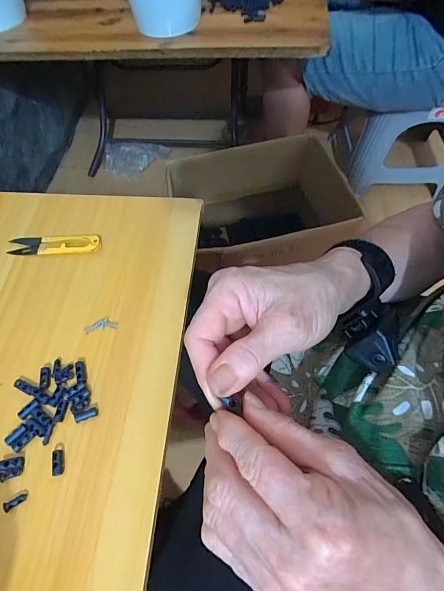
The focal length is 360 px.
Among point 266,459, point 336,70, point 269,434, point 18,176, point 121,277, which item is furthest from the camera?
point 18,176

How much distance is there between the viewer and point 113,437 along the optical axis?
0.288m

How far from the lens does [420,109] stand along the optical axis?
2.920 ft

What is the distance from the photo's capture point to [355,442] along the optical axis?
0.909ft

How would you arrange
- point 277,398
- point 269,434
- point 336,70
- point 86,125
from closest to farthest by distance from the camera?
point 269,434, point 277,398, point 336,70, point 86,125

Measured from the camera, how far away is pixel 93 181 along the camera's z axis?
1169 mm

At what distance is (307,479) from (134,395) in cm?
18.1

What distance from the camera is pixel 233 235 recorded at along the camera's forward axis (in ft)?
3.320

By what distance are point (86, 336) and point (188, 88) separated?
1091 mm

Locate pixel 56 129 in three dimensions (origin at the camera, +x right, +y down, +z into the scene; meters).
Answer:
(-0.562, -0.557, 1.142)

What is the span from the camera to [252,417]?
20.5 cm

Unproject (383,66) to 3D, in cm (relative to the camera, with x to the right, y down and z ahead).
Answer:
(32.6, -47.1, 76.7)

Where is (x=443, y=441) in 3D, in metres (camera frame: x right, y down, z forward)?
(0.140, 0.094, 0.248)

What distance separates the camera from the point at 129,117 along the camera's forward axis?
1.307 metres

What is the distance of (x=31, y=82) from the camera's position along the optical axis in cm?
106.2

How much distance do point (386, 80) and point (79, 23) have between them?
2.141ft

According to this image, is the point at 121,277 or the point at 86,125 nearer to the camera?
the point at 121,277

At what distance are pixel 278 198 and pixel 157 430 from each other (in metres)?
0.767

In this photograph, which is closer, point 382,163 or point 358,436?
point 358,436

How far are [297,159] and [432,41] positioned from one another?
31.0 centimetres

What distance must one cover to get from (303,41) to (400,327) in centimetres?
56.2

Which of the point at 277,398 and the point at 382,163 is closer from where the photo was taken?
the point at 277,398

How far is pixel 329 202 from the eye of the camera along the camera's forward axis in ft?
3.198
